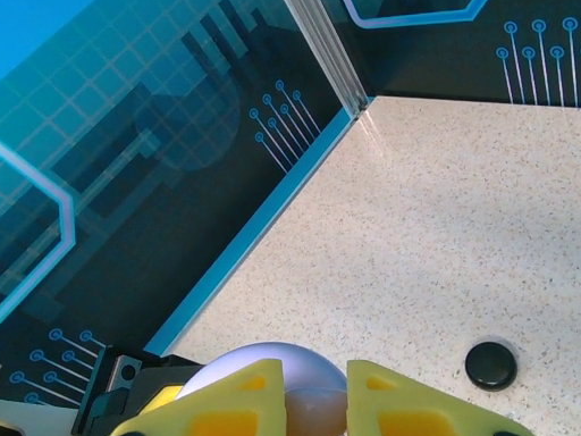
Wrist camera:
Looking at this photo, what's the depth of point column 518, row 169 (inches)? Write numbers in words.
twenty-three inches
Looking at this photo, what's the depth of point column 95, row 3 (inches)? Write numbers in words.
twenty-three inches
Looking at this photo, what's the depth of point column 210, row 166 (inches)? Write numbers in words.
thirty inches
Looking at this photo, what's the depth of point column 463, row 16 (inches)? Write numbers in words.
twenty-four inches
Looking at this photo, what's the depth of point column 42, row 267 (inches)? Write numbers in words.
twenty-five inches
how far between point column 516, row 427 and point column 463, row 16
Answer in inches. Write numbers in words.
twenty-six inches
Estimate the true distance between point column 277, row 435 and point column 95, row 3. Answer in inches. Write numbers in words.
twenty-six inches
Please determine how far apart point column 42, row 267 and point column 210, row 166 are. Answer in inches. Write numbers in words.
eleven inches
